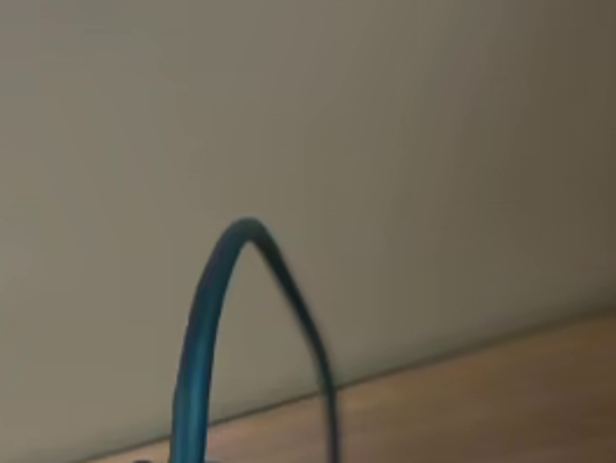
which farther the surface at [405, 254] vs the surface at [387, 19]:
The surface at [405, 254].
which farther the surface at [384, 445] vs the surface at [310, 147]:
The surface at [384, 445].
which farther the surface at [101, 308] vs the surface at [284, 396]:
The surface at [284, 396].
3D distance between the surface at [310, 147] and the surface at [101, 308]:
211 millimeters.
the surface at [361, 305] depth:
650 millimeters.
